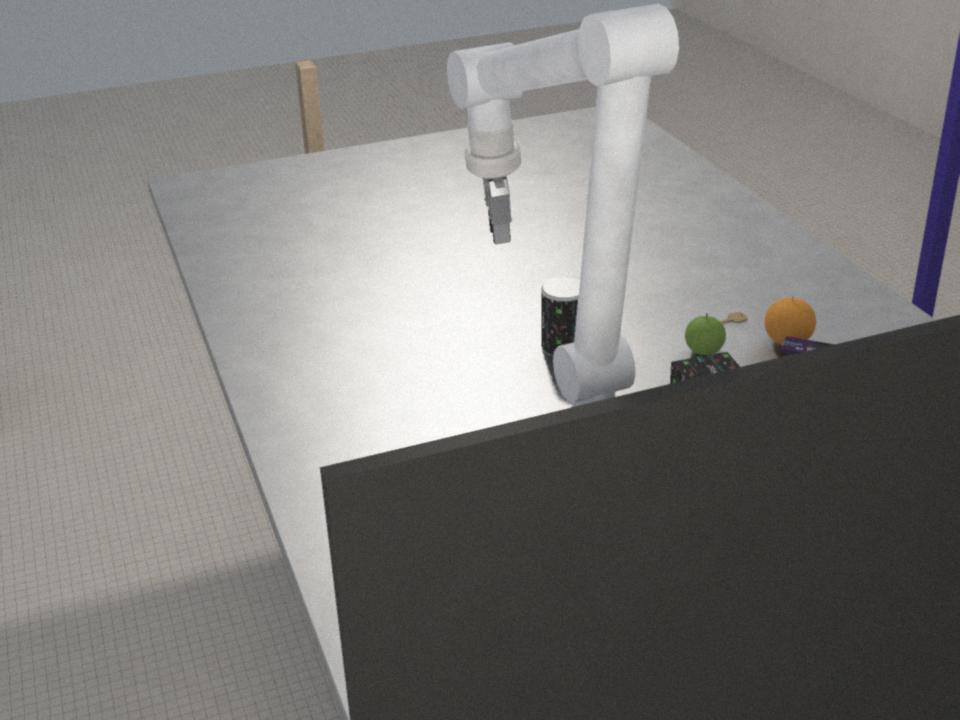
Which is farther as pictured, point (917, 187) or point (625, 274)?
point (917, 187)

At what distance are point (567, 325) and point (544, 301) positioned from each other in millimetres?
52

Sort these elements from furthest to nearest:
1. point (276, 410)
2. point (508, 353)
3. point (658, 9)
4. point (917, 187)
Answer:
point (917, 187) → point (508, 353) → point (276, 410) → point (658, 9)

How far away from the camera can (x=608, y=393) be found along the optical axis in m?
1.618

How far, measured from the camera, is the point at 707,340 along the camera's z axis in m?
1.905

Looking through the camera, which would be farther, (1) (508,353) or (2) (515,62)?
(1) (508,353)

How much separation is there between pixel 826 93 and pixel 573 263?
3620 mm

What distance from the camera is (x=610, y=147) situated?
1390 millimetres

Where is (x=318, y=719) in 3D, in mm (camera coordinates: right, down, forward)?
(-321, 715, 2441)

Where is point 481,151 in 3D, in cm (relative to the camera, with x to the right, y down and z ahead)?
(0.2, -29.1, 171.2)

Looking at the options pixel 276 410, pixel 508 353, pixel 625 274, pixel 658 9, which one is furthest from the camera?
pixel 508 353

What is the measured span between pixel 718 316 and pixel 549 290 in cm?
32.2

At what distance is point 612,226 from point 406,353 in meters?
0.606

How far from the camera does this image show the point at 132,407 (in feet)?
11.240

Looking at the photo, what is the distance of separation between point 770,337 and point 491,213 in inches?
20.02

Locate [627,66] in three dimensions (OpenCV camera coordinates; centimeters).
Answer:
(15.8, -31.4, 131.2)

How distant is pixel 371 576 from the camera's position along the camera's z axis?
111.2cm

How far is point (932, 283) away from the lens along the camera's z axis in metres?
3.460

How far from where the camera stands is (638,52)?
1.308 m

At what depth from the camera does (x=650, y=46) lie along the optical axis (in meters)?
1.311

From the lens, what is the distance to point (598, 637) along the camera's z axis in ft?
4.140

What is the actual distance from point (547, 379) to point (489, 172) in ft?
1.156

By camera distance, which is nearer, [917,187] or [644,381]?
[644,381]
